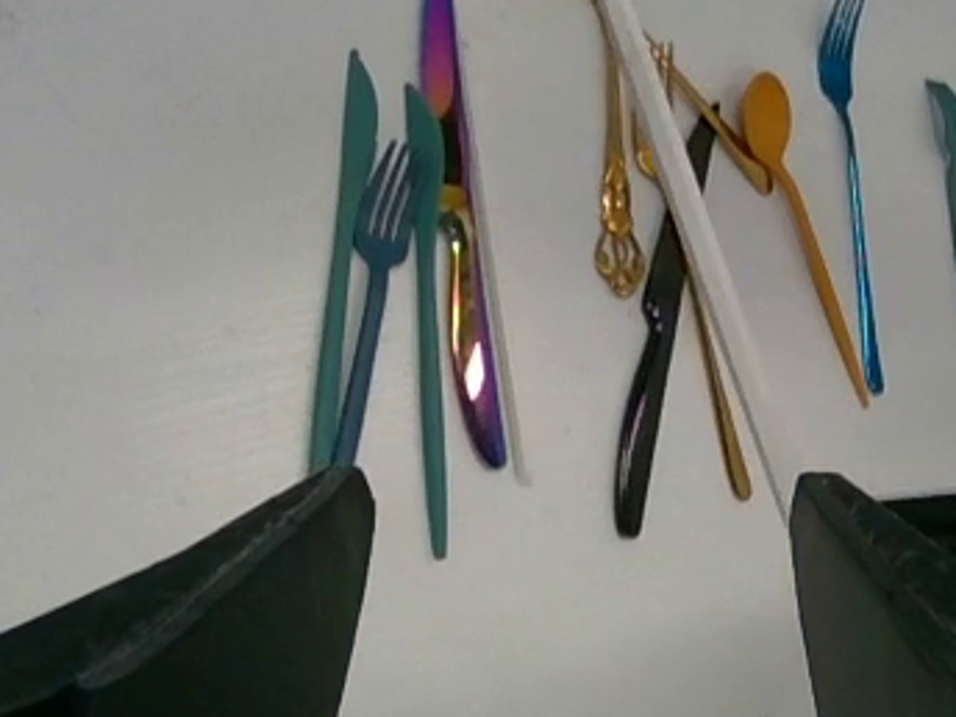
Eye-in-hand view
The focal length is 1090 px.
1. If the arm adds an item to the left end of the row formed by the ornate gold fork @ (x=612, y=129) and the blue-grey fork @ (x=376, y=284), which one does it go next to, the blue-grey fork @ (x=376, y=284) or the ornate gold fork @ (x=612, y=129)?
the blue-grey fork
2. To crop the blue-grey fork @ (x=376, y=284) out of the photo while keeping the ornate gold fork @ (x=612, y=129), which edge should you trim from: bottom or top?
bottom
3. Which word wrongly describes where the iridescent purple knife @ (x=457, y=212) is relative to the smaller gold spoon @ (x=796, y=212), right or left?
right
4. Which direction should the blue-grey fork @ (x=376, y=284) be nudged, right or left, to bring it sideways toward the smaller gold spoon @ (x=796, y=212) in the picture?
right
5. In standard pixel coordinates, does the iridescent purple knife @ (x=457, y=212) have a larger x-coordinate than the ornate gold fork @ (x=612, y=129)?
no
